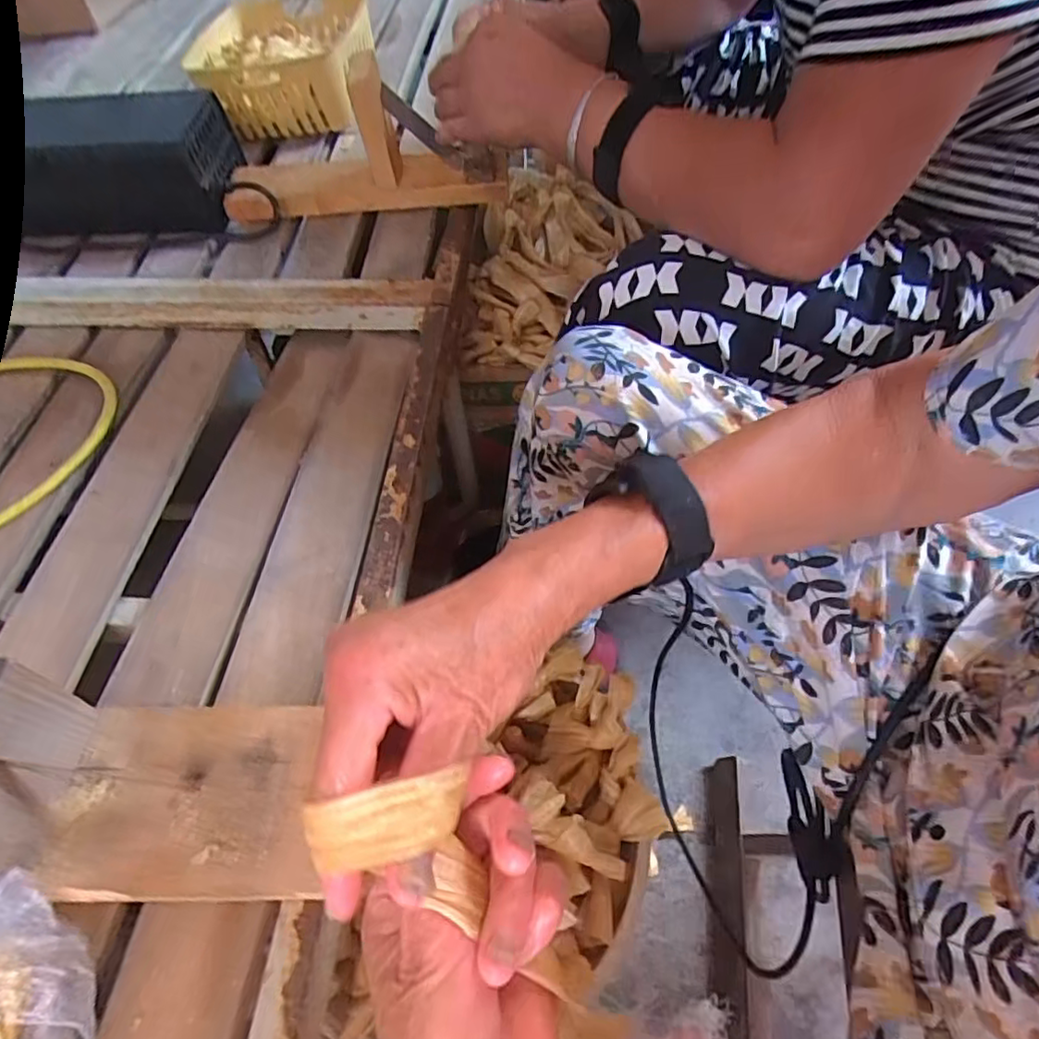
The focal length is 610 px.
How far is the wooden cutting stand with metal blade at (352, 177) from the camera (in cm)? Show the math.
Edges: (223, 199), (506, 173)
Physical size ≈ 26.7 cm
Size in pixels = sqrt((506 - 223)^2 + (199 - 173)^2) = 284 px
Distance from the camera = focal length * physical size / size in pixels = 610 * 26.7 / 284 = 57.3 cm
